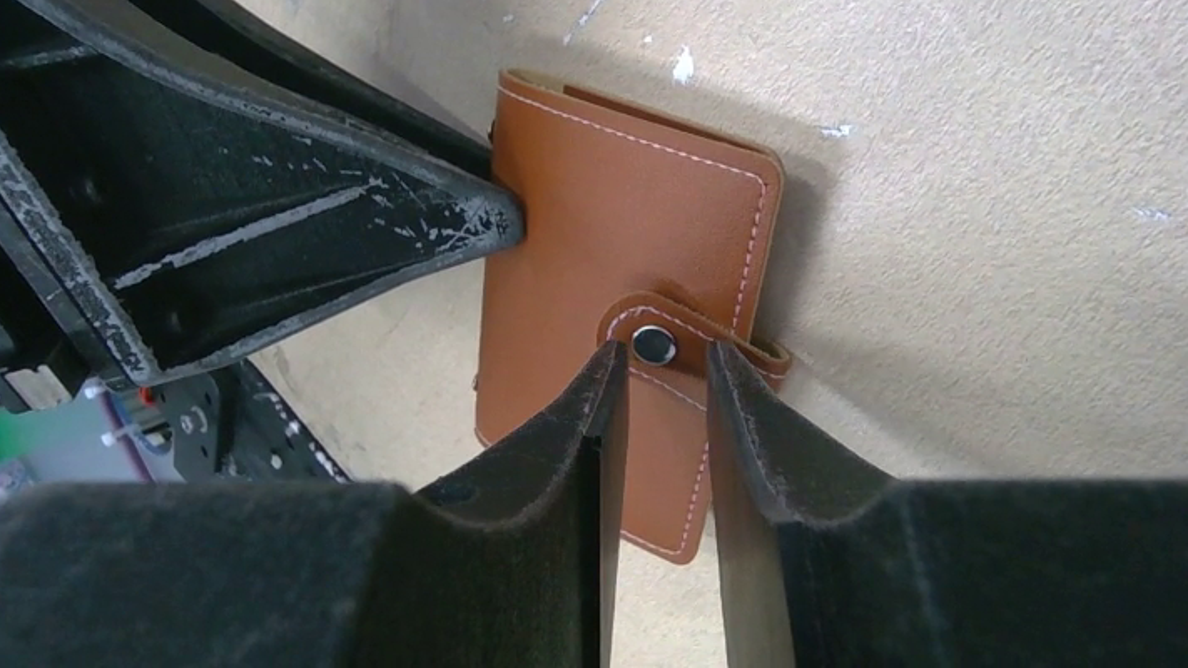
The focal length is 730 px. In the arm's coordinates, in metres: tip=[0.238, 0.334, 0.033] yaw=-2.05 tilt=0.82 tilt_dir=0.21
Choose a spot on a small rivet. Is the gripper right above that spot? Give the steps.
Small rivet: pixel (652, 343)
Where the gripper would land: (678, 346)
Error right in the image ≈ -0.005 m
Error up in the image ≈ -0.001 m
Image right, in the arm's axes = (cos(yaw), sin(yaw)) = (cos(-2.05), sin(-2.05)) = (-0.461, -0.887)
Image up, in the arm's axes = (-sin(yaw), cos(yaw)) = (0.887, -0.461)
Move = error right * image right + error up * image up = -0.005 * (-0.461, -0.887) + (-0.001) * (0.887, -0.461) = (0.001, 0.005) m
Goal = tip + move = (0.238, 0.334) + (0.001, 0.005) = (0.239, 0.339) m
Length of the move = sqrt(0.001^2 + 0.005^2) = 0.005 m
Lined up (within 0.02 m)? 0.005 < 0.02, so yes
